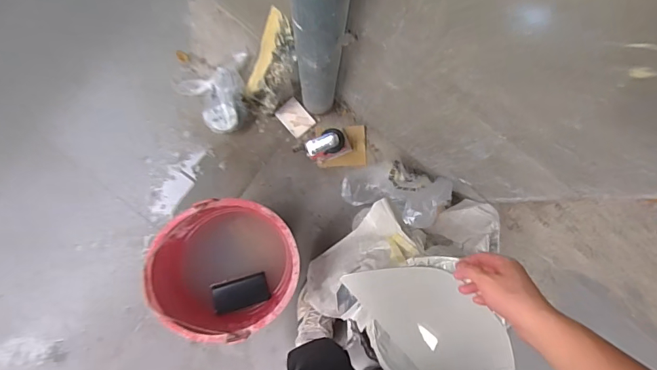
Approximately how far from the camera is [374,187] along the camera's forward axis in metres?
1.060

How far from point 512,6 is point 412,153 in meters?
0.692

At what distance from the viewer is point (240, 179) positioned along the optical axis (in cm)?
113.3

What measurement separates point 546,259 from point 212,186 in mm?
940

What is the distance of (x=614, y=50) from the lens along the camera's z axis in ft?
1.164

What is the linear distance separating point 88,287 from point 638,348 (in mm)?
1503

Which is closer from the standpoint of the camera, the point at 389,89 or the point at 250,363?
the point at 389,89

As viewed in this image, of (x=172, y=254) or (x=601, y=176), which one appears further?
(x=172, y=254)

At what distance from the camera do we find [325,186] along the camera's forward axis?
1.141 metres

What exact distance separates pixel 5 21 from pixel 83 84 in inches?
10.40

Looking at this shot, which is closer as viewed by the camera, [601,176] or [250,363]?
[601,176]

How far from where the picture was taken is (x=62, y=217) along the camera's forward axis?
3.816ft

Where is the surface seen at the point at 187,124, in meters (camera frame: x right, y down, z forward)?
(-0.383, -0.167, 1.137)

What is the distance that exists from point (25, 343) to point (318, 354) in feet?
2.571

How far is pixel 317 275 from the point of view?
105.6cm

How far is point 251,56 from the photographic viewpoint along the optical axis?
1132 millimetres

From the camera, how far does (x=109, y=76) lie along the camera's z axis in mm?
1184

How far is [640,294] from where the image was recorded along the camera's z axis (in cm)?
112.5

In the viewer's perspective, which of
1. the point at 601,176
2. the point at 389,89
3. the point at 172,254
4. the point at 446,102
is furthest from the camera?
the point at 172,254

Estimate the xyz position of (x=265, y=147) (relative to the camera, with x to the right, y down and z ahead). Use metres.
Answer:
(-0.173, -0.105, 1.144)

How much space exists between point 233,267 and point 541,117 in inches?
30.07

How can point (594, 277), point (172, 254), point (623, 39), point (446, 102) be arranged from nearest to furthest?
point (623, 39) < point (446, 102) < point (172, 254) < point (594, 277)

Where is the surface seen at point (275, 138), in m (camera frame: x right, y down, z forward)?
(-0.144, -0.129, 1.143)
